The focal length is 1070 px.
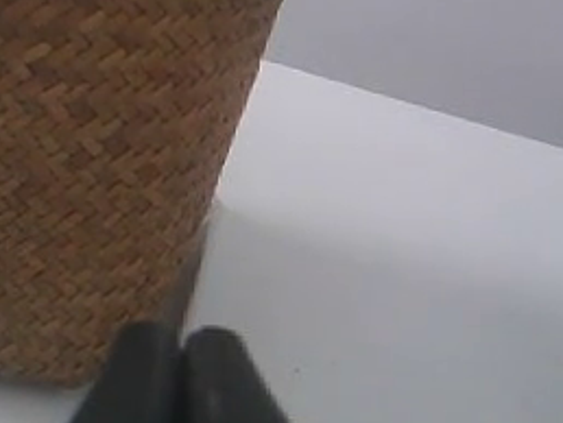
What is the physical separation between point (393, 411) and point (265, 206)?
0.513ft

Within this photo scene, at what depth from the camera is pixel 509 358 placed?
1.625 feet

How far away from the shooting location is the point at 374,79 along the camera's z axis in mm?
1035

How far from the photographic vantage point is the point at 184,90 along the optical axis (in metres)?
0.343

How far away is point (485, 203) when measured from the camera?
2.066 feet

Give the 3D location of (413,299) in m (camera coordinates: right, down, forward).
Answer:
(0.061, 0.041, 0.517)

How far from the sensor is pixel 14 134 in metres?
0.326

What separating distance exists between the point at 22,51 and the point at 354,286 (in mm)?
245

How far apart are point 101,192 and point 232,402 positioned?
10.07 inches

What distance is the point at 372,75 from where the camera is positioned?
103.2 centimetres

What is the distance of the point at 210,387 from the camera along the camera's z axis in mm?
102

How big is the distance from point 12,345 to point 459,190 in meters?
0.336

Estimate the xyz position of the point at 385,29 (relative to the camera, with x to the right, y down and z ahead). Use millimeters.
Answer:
(97, -171, 1012)

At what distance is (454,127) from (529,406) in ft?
0.958

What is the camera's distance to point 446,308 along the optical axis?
1.702ft

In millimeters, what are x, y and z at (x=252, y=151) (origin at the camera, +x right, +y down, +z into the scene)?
(-17, -34, 616)

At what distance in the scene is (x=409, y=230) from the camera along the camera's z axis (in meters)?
0.578

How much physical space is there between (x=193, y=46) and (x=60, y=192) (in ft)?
0.210
